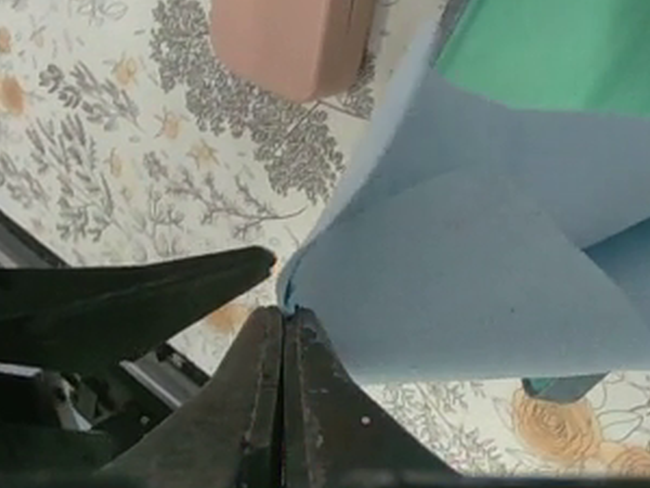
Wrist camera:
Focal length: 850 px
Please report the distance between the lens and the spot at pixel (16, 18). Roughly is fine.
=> 547 mm
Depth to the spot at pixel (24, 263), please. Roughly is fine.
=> 654 mm
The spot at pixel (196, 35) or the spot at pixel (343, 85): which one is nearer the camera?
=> the spot at pixel (343, 85)
